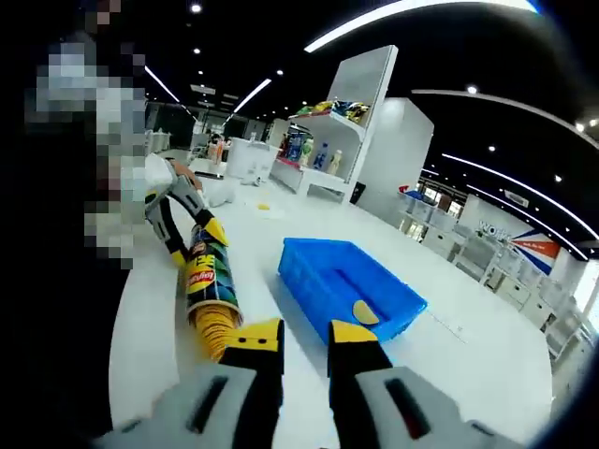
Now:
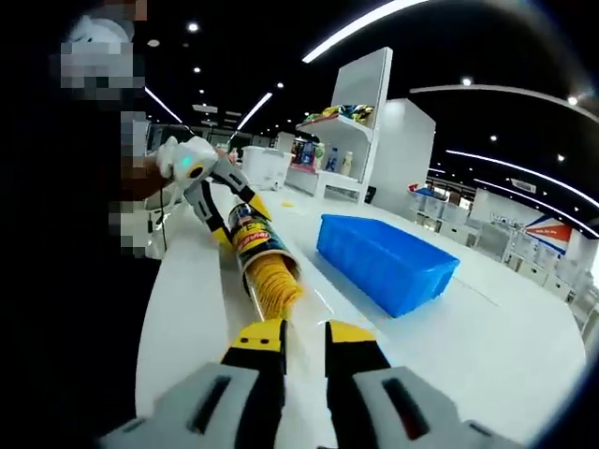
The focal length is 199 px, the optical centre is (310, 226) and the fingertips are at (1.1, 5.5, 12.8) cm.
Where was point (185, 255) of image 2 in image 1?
[147, 275]
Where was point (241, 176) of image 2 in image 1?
[198, 198]
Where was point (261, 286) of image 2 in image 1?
[200, 334]
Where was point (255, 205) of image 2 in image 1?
[211, 230]
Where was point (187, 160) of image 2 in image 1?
[142, 186]
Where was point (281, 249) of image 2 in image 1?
[220, 298]
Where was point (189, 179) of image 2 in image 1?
[144, 203]
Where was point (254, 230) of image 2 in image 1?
[202, 267]
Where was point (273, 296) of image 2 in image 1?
[209, 349]
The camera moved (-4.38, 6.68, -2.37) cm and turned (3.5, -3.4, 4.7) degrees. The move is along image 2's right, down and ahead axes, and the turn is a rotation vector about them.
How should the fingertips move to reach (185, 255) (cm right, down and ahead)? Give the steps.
Same point in image 1: (147, 275)
Lens distortion: too large to triangulate
Estimated depth ≈ 25.6 cm
Right of the camera ≈ -18.9 cm
Down from the camera ≈ 4.5 cm
Offset = (right, down, depth) - fingertips = (-18.9, 4.5, 25.6) - (1.1, 5.5, 12.8) = (-20.0, -1.0, 12.8) cm
Would closing now pinch that exact spot? no
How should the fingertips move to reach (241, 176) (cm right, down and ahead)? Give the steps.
Same point in image 1: (198, 198)
Lens distortion: noticeable, but triangulation still works here
Without the rotation = (198, 198) rotated by (-3.5, 3.4, -4.7) degrees = (212, 219)
Shift in y = 219 - 176 = 43 px
Pixels from centre = 219 - 226 = -7 px
Depth = (focal length × move down - pixels from centre × move ahead) / shift = (199 × 6.68 - (-7) × (-2.37)) / 43 = (1329.32 - 16.59) / 43 = 1312.73 / 43 = 30.5 cm
Right of the camera ≈ -11.2 cm
Down from the camera ≈ -8.2 cm
Offset = (right, down, depth) - fingertips = (-11.2, -8.2, 30.5) - (1.1, 5.5, 12.8) = (-12.3, -13.7, 17.7) cm
Would closing now pinch that exact spot? no
